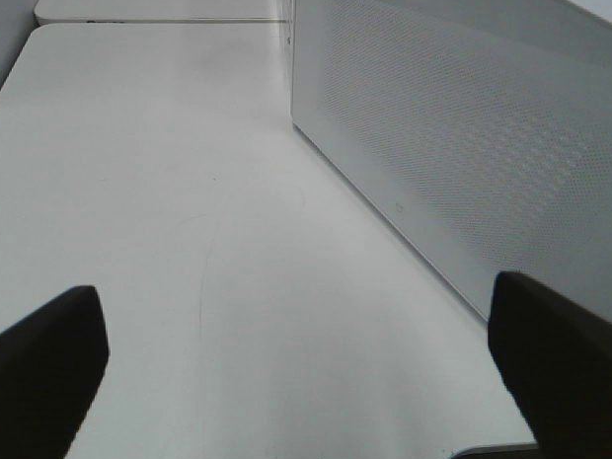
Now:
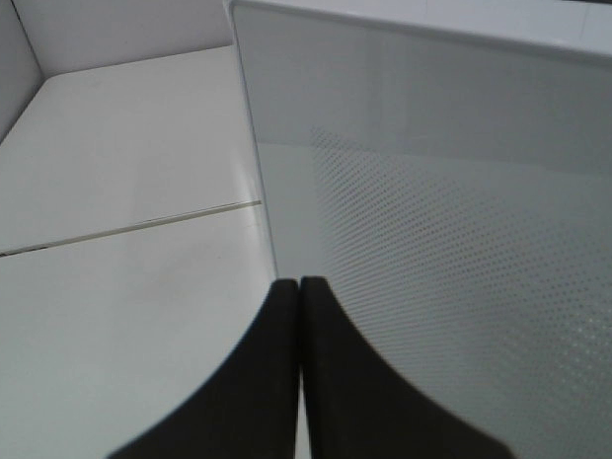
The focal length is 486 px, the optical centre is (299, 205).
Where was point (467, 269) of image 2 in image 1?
[383, 35]
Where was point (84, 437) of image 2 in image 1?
[161, 132]
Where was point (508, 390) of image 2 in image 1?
[390, 99]
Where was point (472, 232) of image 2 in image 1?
[387, 14]
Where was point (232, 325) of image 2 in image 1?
[255, 94]
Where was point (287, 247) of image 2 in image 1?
[302, 29]
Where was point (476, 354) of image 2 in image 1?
[380, 82]
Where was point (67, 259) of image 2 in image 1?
[141, 33]
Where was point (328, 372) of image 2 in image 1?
on the gripper
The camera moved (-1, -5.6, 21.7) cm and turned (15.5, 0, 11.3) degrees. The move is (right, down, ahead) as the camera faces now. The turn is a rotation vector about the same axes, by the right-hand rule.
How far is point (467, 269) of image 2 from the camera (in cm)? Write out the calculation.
Match in image 1: (383, 35)
Lens distortion: small
Without the rotation = (383, 35) rotated by (-15.5, 0, -11.3) degrees = (358, 160)
Parallax in x = 358 − 467 = -109 px
Pixels from centre = 358 − 299 = 59 px
Depth = (focal length × move right − pixels from centre × move ahead) / parallax = (486 × (-1) − 59 × 21.7) / (-109) = (-486 − 1280.3) / (-109) = -1766.3 / (-109) = 16.2 cm
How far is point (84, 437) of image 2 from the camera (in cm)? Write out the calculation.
Match in image 1: (161, 132)
Lens distortion: small
Without the rotation = (161, 132) rotated by (-15.5, 0, -11.3) degrees = (162, 292)
Parallax in y = 292 − 437 = -145 px
Pixels from centre = 292 − 205 = 87 px
Depth = (focal length × move down − pixels from centre × move ahead) / parallax = (486 × (-5.6) − 87 × 21.7) / (-145) = (-2721.6 − 1887.9) / (-145) = -4609.5 / (-145) = 31.8 cm
